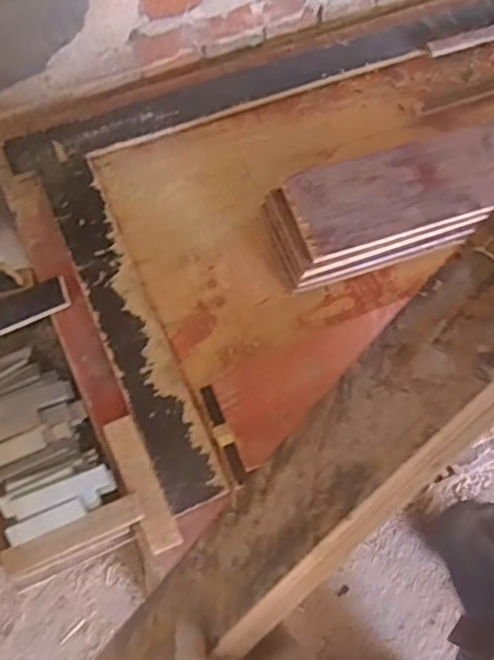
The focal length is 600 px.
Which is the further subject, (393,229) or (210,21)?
(210,21)

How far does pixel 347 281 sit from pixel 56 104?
1.816ft

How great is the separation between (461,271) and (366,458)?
0.505 feet

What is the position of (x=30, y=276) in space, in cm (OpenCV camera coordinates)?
(-32.4, -7.5, 94.4)

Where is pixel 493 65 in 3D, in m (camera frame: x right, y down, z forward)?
(0.470, -0.493, 1.160)

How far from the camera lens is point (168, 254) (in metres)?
0.96

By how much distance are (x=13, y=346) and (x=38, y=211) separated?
0.701ft

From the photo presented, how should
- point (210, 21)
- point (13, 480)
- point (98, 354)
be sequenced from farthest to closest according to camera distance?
point (210, 21)
point (98, 354)
point (13, 480)

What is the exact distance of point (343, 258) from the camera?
3.010 ft

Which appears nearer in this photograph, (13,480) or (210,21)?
(13,480)

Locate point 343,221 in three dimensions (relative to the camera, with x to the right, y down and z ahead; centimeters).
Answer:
(14.9, -15.9, 91.9)

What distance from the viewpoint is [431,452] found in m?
0.37

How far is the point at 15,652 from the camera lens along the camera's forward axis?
1339 mm

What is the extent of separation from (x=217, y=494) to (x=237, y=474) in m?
0.04

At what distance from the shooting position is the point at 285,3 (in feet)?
3.67

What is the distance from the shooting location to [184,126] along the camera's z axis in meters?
1.08

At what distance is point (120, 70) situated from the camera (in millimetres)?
1075

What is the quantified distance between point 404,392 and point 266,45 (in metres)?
0.91

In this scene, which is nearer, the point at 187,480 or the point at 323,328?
the point at 187,480

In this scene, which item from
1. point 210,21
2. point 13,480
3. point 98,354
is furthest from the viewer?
point 210,21

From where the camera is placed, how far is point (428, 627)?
1.33 metres

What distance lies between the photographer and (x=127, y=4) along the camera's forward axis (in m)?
1.00

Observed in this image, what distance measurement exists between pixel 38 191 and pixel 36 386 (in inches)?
12.38
